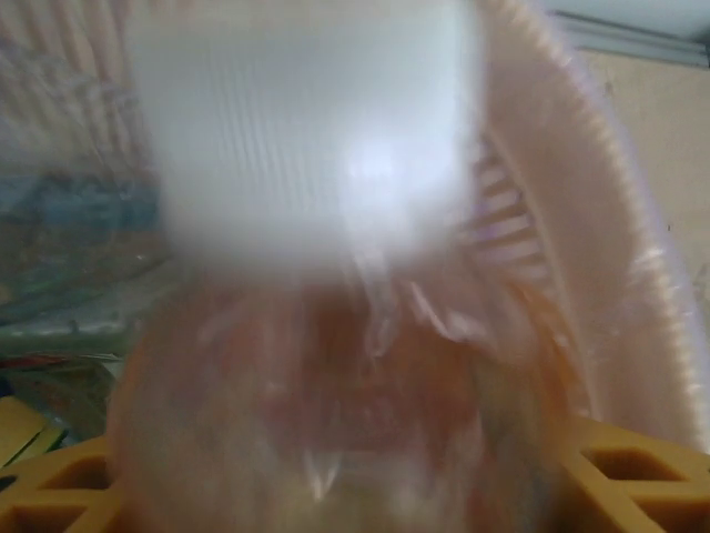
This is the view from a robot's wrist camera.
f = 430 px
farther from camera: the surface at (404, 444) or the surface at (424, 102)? surface at (424, 102)
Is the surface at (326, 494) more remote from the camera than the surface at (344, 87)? No
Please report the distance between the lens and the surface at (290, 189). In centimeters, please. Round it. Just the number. 8
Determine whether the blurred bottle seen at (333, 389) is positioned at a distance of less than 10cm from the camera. Yes
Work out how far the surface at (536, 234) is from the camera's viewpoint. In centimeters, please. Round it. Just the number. 9
